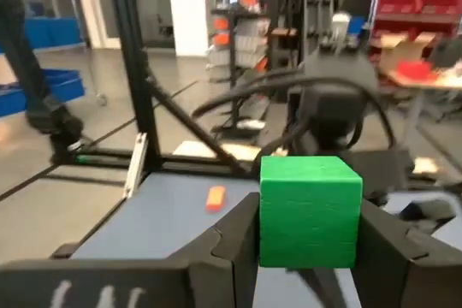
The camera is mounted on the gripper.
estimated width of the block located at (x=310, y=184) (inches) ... 1.2
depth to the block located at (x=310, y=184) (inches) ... 3.2
